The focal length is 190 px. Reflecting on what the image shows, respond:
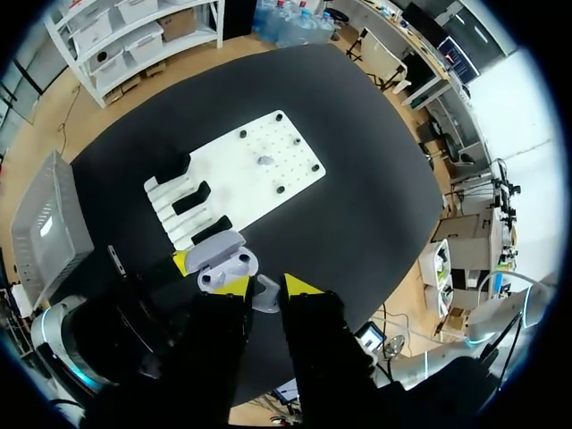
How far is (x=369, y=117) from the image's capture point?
40.6 centimetres

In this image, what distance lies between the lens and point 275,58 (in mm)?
371

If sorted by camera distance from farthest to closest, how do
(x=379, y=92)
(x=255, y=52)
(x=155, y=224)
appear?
(x=255, y=52) → (x=379, y=92) → (x=155, y=224)

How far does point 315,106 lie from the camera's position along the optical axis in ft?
1.21

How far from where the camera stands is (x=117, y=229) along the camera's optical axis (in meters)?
0.25

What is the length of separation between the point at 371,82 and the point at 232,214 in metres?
0.57

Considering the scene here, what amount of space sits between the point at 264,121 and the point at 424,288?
187.5 centimetres

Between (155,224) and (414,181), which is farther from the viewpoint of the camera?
(414,181)

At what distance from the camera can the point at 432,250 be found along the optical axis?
1124mm

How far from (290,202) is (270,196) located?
0.04 m

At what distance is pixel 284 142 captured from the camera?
335mm

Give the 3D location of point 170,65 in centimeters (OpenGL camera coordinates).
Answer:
(-88.1, 120.9, -106.6)

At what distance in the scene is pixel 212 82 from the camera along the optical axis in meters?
0.33

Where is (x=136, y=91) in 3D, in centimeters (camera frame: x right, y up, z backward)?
(-110.7, 93.8, -98.4)

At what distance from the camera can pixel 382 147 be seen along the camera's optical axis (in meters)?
0.40

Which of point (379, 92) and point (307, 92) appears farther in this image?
point (379, 92)

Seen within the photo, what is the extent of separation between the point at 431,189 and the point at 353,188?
0.34 meters
